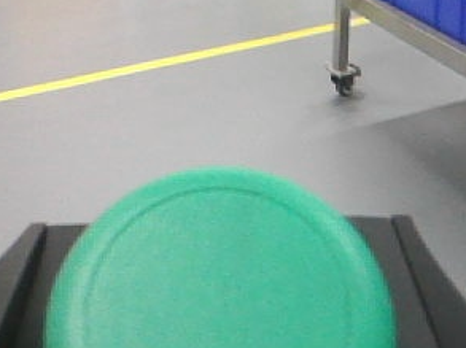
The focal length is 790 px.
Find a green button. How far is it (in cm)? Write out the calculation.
Position in the image: (221, 329)
Edges: (46, 328), (393, 328)
Span in pixels = 393 - 46 = 347 px
Real span: about 3.5 cm
Distance = focal length * real span / span in pixels = 790 * 3.5 / 347 = 8.0 cm
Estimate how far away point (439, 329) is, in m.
0.09
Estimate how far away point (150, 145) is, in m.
2.26
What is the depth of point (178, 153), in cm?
221.4
